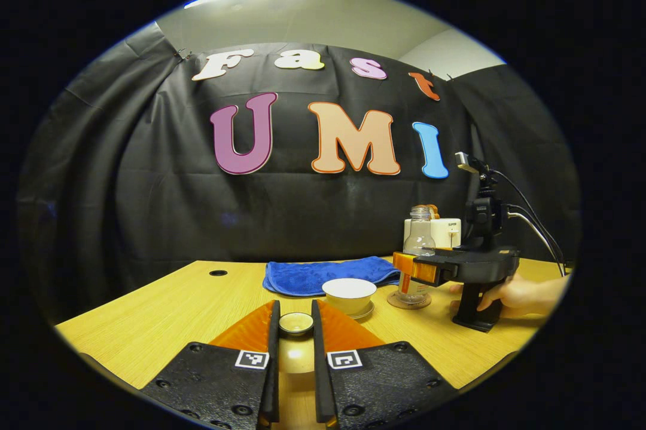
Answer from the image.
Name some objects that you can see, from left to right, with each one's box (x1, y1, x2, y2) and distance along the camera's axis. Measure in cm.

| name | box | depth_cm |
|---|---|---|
| purple letter | [210, 93, 278, 174] | 57.1 |
| blue towel | [263, 257, 400, 297] | 39.2 |
| orange letter | [308, 102, 401, 175] | 57.0 |
| white bowl | [322, 278, 377, 315] | 24.0 |
| white box | [403, 219, 461, 248] | 40.6 |
| blue letter | [413, 122, 448, 179] | 61.2 |

